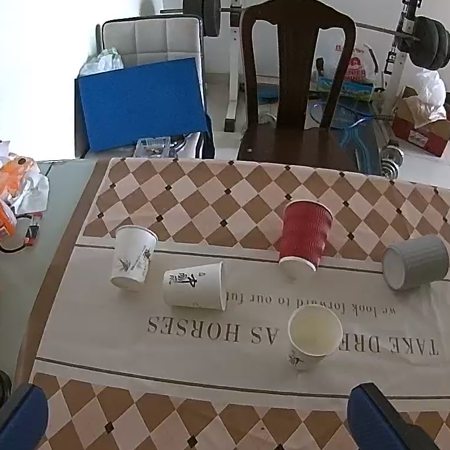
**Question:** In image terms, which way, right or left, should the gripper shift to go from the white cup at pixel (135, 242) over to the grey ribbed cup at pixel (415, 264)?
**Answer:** right

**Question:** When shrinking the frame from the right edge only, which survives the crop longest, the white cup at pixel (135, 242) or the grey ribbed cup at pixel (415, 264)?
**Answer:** the white cup

